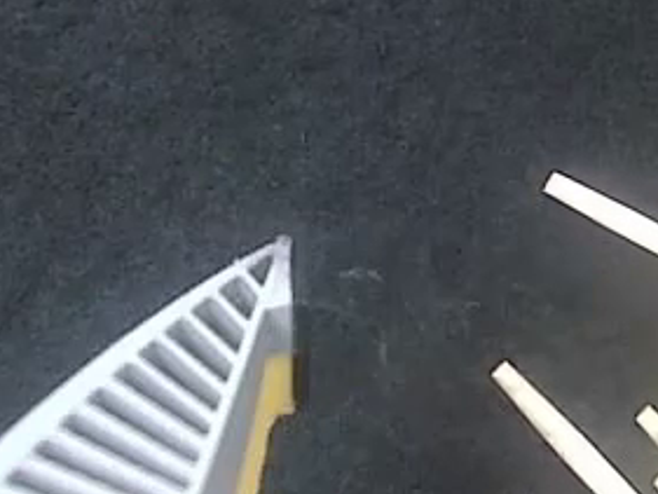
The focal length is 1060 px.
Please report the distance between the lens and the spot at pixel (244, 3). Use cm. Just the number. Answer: 20.9
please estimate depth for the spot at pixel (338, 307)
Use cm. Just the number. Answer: 19.9
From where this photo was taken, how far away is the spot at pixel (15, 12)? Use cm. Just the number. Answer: 20.4
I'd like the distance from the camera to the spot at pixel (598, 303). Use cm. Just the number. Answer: 20.4
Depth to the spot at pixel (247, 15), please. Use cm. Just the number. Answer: 20.9
